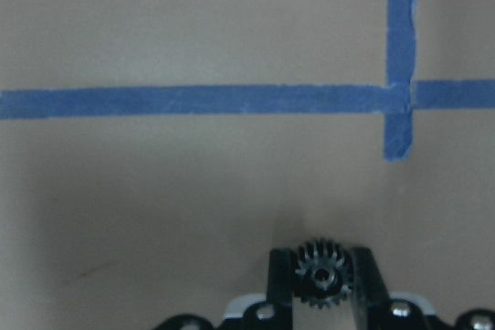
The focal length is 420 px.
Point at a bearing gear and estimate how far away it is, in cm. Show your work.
Location: (324, 268)
Edge pixels: (322, 239), (325, 305)
Span in pixels = √((325 - 322)² + (305 - 239)²) = 66 px
True span ≈ 2.3 cm
Depth = focal length × true span / span in pixels = 420 × 2.3 / 66 = 14.6 cm
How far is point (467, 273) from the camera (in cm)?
15.5
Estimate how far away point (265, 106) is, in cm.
14.5
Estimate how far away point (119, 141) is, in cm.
14.8
